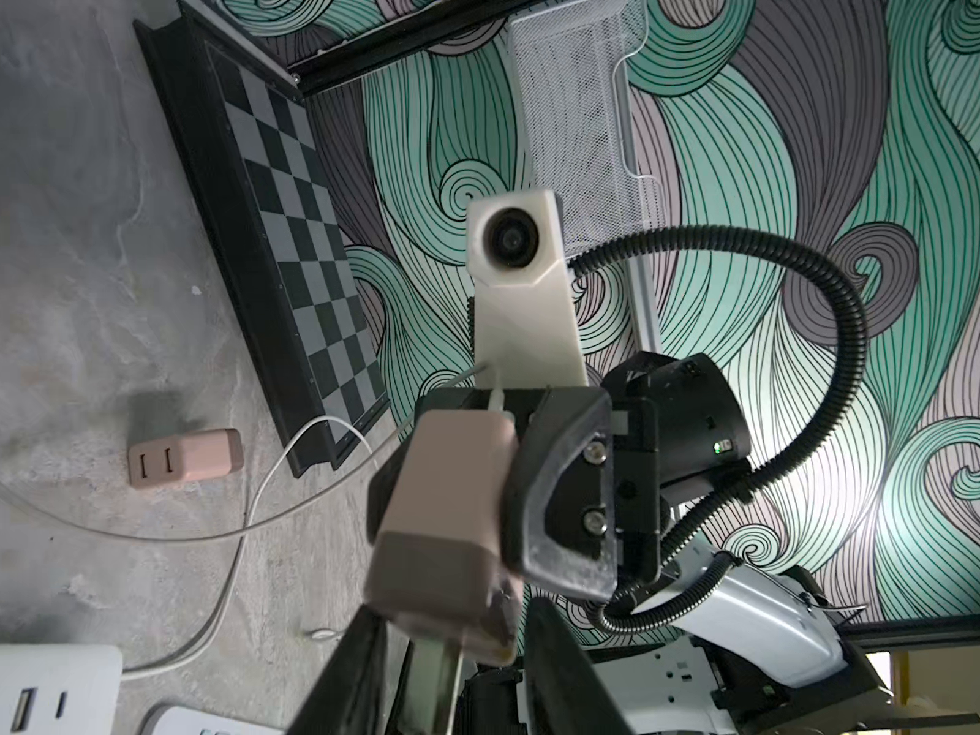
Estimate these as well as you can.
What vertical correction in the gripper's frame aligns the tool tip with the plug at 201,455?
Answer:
Shift 5.6 cm down.
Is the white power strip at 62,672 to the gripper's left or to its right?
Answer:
Left, as far as I can tell.
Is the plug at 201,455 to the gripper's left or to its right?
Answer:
Left, as far as I can tell.
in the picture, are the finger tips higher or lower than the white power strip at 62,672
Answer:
The finger tips are higher in the picture.
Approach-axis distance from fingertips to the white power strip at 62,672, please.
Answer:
About 3.4 cm.
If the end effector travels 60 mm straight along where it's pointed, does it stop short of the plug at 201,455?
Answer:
yes
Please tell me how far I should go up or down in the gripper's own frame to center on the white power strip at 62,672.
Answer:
It's 8.5 cm down in the gripper's frame.
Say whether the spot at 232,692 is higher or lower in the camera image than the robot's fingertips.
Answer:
The spot at 232,692 is lower in the camera image.
